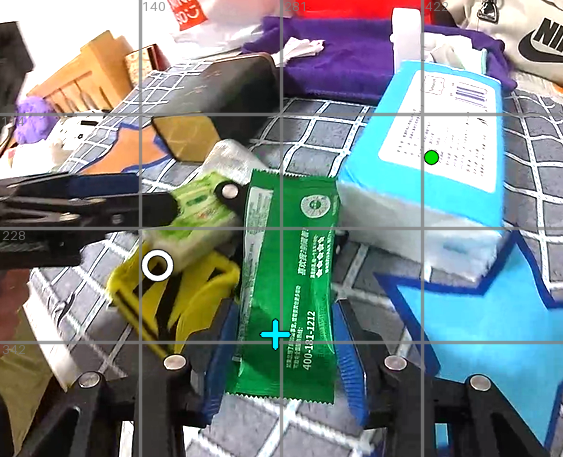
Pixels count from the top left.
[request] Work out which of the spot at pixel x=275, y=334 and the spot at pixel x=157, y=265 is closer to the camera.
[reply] spot at pixel x=275, y=334
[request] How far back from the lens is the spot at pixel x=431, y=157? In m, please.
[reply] 0.134
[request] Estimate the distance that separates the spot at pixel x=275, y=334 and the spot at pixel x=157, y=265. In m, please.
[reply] 0.116
